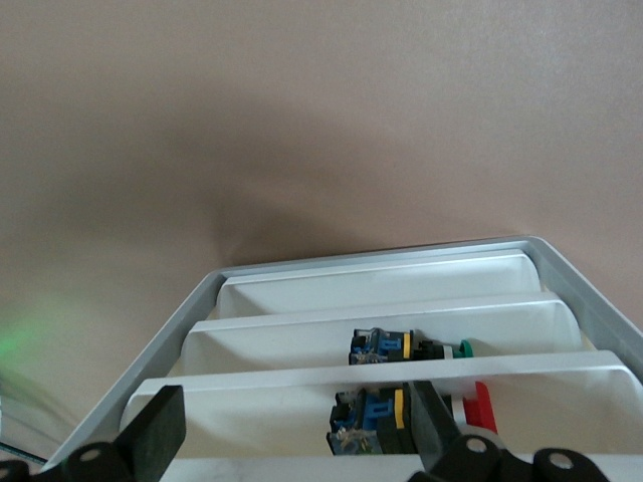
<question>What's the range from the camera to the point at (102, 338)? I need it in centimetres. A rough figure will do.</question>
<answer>about 43 cm</answer>
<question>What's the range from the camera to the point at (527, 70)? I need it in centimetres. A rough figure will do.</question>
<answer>about 26 cm</answer>
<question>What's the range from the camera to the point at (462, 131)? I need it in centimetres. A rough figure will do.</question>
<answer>about 28 cm</answer>
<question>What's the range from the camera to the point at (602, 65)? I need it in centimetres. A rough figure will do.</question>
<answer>about 25 cm</answer>
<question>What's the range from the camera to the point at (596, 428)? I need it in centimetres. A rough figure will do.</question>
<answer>about 18 cm</answer>
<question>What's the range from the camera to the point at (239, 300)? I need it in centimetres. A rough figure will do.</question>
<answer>about 34 cm</answer>
